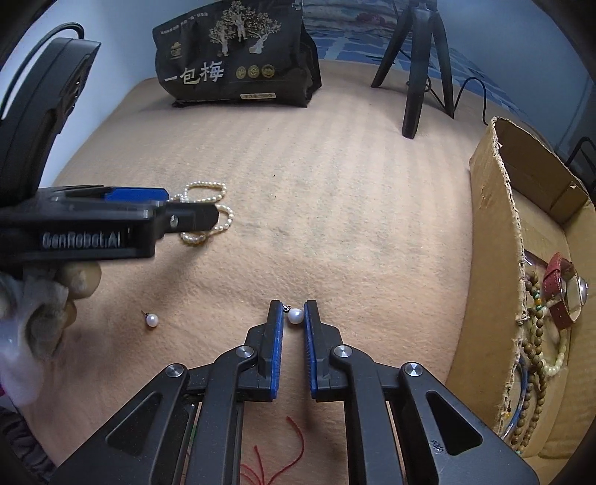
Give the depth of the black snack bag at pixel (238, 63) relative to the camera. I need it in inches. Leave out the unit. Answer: 8.0
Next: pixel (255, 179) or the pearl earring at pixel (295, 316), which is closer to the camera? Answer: pearl earring at pixel (295, 316)
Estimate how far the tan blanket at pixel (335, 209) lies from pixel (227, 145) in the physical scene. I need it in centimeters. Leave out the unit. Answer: 12.9
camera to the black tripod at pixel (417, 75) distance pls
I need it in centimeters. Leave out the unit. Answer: 15.9
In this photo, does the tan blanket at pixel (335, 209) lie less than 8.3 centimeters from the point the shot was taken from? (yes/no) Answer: No.
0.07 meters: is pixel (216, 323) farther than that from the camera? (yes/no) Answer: Yes.
